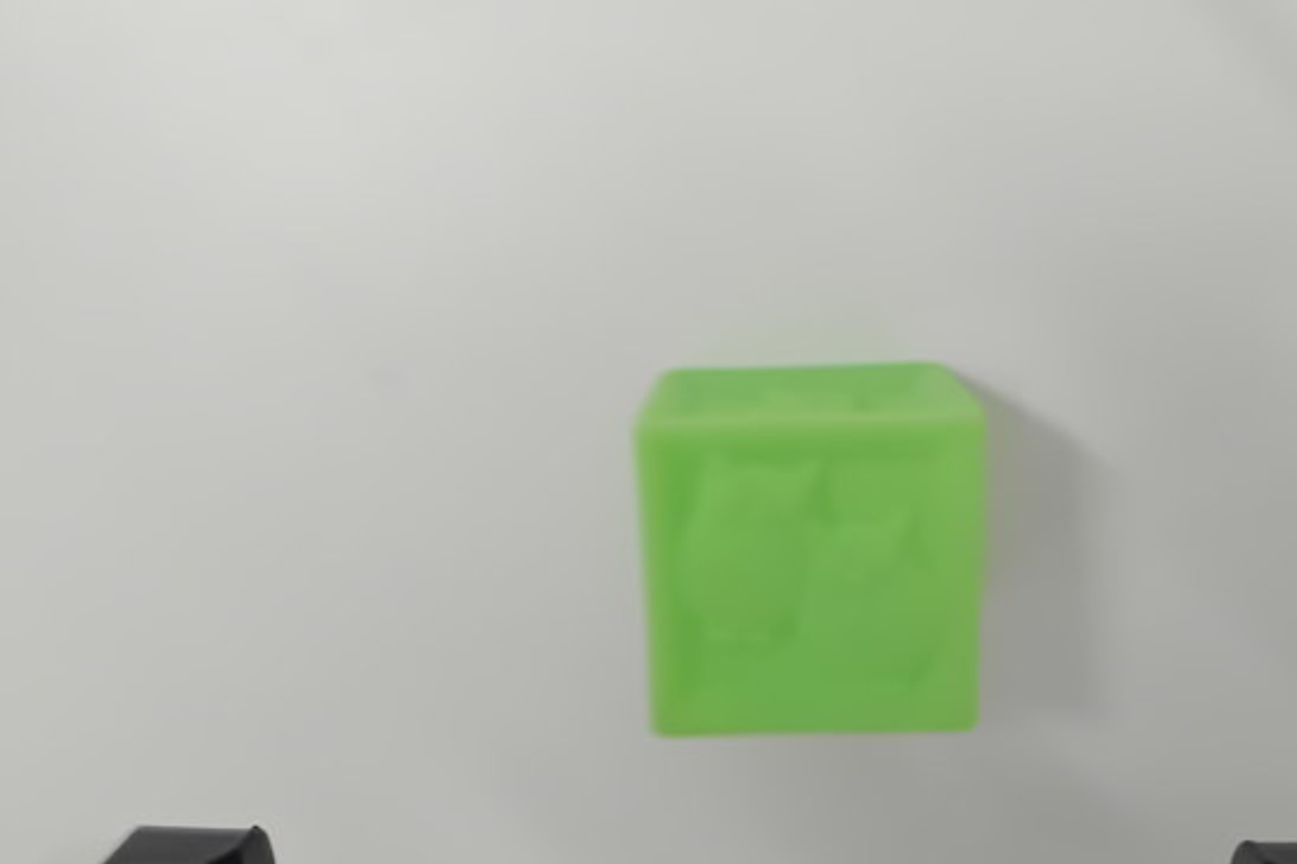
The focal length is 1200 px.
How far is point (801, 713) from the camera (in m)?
0.196
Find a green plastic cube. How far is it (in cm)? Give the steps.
Position in the image: (812, 495)
Endpoints: (643, 550), (982, 545)
Span in pixels = sqrt((982 - 643)**2 + (550 - 545)**2) = 339 px
Real span ~ 5.3 cm
Distance = focal length * real span / span in pixels = 1200 * 5.3 / 339 = 18.8 cm
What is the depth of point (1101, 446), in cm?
23.8
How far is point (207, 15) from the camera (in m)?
0.216
